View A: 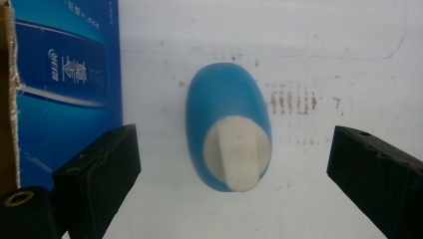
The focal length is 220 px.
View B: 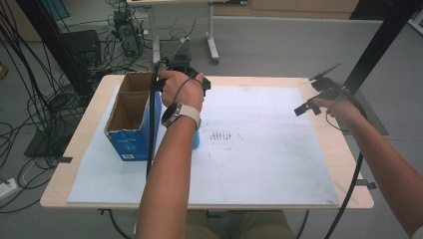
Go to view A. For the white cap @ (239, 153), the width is 32 mm.
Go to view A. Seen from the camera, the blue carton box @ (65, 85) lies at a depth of 164 mm.
